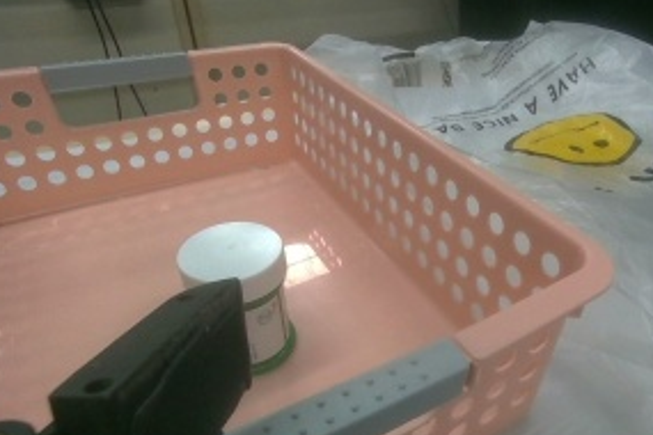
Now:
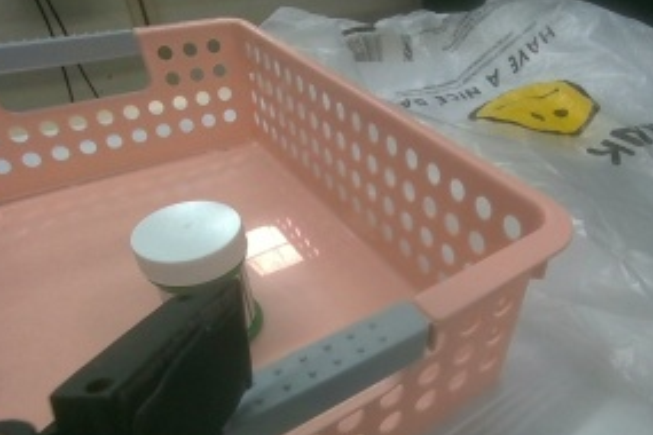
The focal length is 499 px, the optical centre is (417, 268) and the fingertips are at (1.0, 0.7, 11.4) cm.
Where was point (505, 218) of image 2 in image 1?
[544, 255]
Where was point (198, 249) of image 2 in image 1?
[241, 270]
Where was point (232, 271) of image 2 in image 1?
[272, 292]
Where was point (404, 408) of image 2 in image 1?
out of view
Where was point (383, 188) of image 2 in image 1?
[421, 216]
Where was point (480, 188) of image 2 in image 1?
[519, 223]
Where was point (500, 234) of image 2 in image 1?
[538, 271]
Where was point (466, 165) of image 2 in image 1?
[506, 200]
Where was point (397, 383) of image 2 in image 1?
[431, 417]
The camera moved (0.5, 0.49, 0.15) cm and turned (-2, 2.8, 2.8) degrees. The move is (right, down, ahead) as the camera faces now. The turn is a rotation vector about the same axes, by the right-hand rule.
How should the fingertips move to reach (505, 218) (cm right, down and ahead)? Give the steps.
Match in image 1: (544, 255)
Lens distortion: small
Without the rotation = (544, 255) rotated by (2, -2.8, -2.8) degrees = (517, 232)
Disparity in y = 232 − 218 = 14 px
Pixels from centre = 232 − 268 = -36 px
Depth = (focal length × move down − pixels from centre × move ahead) / disparity = (499 × 0.49 − (-36) × 0.15) / 14 = (244.51 − (-5.4)) / 14 = 249.91 / 14 = 17.9 cm
Right of the camera = (x − centre x) × depth / focal length = (505 − 417) × 17.9 / 499 = 3.2 cm
Down from the camera = (y − centre y) × depth / focal length = (218 − 268) × 17.9 / 499 = -1.8 cm
Offset = (right, down, depth) − fingertips = (3.2, -1.8, 17.9) − (1.0, 0.7, 11.4) = (2.2, -2.5, 6.5) cm
Between the fingers? no
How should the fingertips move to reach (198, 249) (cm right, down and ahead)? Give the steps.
Match in image 1: (241, 270)
Lens distortion: small, but there's too little parallax to triangulate reliably
Depth by eye ≈ 18.2 cm
Right of the camera = (x − centre x) × depth / focal length = (198 − 417) × 18.2 / 499 = -8.0 cm
Down from the camera = (y − centre y) × depth / focal length = (249 − 268) × 18.2 / 499 = -0.7 cm
Offset = (right, down, depth) − fingertips = (-8.0, -0.7, 18.2) − (1.0, 0.7, 11.4) = (-9.0, -1.4, 6.8) cm
Between the fingers? no
